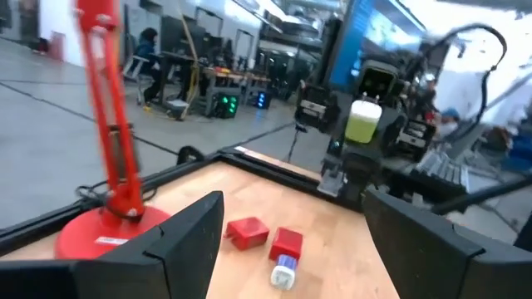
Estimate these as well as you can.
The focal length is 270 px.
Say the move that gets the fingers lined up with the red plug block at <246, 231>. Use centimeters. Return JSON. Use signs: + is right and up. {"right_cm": -4.5, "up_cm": -20.2}
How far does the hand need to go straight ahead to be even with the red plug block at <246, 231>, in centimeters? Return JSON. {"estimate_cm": 25.3}
